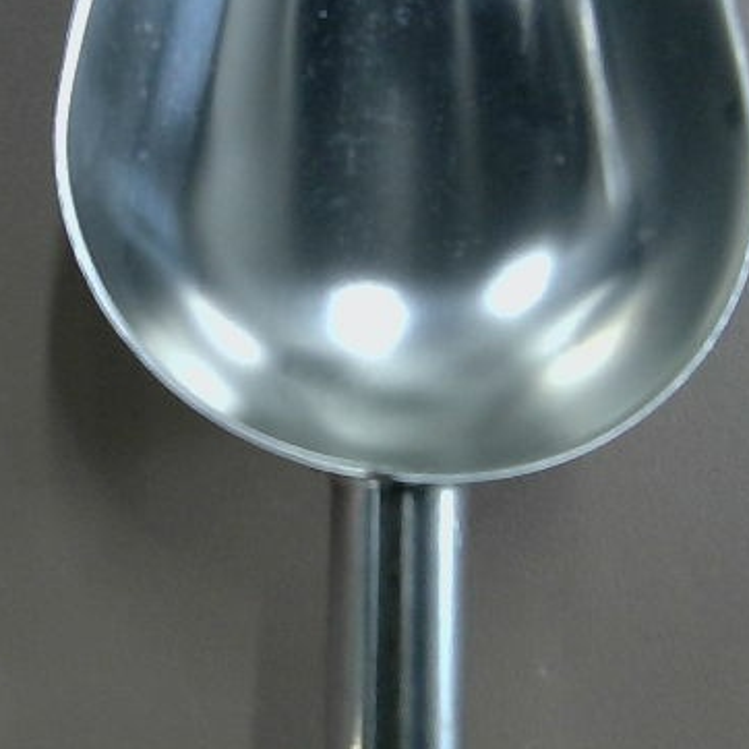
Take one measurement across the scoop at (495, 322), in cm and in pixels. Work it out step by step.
Physical size ≈ 7.9 cm
Edge pixels: (112, 322), (725, 322)
Size in the image = 725 - 112 = 613 px
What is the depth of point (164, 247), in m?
0.133
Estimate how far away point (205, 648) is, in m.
0.174
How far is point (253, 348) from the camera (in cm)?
13.1
